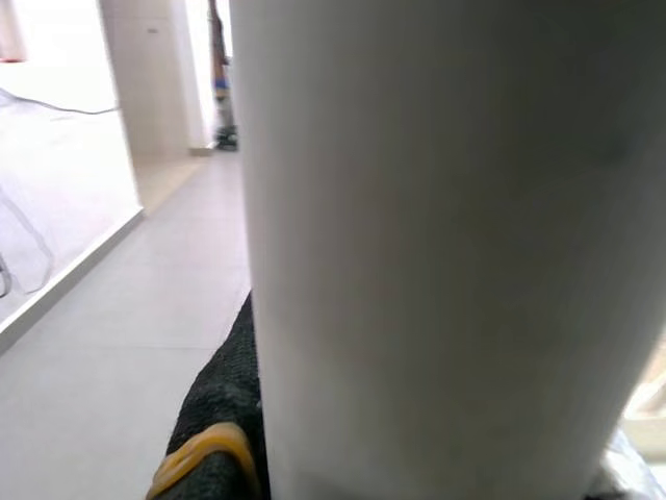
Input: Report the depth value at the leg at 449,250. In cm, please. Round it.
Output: Close to 5cm.
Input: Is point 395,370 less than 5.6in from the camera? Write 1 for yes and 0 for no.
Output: 1
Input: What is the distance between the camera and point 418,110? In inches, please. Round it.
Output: Somewhere near 2in.
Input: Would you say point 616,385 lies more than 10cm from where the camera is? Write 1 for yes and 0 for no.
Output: 0
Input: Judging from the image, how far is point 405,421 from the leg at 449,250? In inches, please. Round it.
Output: I'd say 1in.
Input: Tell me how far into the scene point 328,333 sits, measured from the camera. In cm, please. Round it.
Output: Depth: 6cm.
